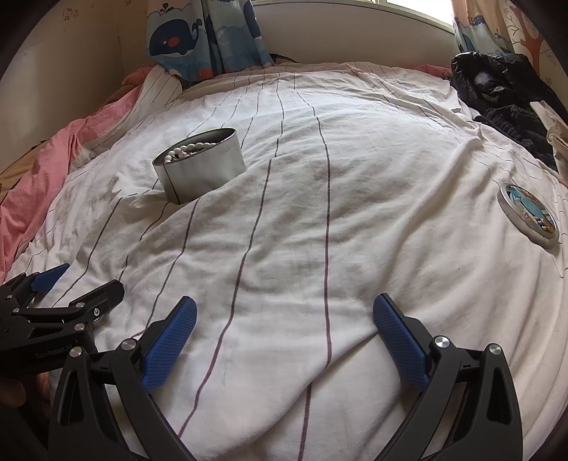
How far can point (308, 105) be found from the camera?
395 millimetres

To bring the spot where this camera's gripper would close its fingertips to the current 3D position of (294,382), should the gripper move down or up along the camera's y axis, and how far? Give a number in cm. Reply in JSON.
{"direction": "down", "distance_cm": 2.3}

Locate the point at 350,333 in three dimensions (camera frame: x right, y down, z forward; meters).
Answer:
(0.032, 0.046, 0.096)

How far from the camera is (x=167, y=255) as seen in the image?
15.1cm

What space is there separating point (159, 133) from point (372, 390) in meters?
0.54

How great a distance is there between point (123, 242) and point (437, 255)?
0.26m

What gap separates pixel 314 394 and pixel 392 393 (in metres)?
0.03

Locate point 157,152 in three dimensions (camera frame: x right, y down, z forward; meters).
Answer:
(-0.204, -0.137, 0.286)

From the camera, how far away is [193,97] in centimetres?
63.7

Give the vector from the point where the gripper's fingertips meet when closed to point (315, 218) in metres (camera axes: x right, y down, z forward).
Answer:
(0.021, -0.051, 0.032)

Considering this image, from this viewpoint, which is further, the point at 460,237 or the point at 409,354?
the point at 460,237

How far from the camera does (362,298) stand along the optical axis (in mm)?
112

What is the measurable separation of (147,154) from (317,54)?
3.068ft

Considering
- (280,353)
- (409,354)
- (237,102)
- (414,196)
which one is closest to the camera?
(409,354)

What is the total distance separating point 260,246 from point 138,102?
2.361 feet

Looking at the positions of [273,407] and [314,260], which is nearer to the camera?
[273,407]

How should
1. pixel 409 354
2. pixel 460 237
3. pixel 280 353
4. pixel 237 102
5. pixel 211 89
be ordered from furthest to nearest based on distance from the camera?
1. pixel 211 89
2. pixel 237 102
3. pixel 460 237
4. pixel 280 353
5. pixel 409 354

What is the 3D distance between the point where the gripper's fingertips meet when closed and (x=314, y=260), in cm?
3.0

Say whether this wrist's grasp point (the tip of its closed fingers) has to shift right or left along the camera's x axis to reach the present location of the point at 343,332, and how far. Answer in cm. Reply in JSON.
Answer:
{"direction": "right", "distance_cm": 2.7}

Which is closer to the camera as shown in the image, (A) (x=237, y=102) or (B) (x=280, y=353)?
(B) (x=280, y=353)

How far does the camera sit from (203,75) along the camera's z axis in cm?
68.7

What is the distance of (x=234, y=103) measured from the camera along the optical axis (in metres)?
0.48

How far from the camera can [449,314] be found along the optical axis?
8.6cm

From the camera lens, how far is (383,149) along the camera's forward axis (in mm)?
201

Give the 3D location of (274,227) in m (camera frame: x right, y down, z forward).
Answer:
(-0.008, -0.008, 0.159)

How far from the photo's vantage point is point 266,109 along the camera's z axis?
16.72 inches
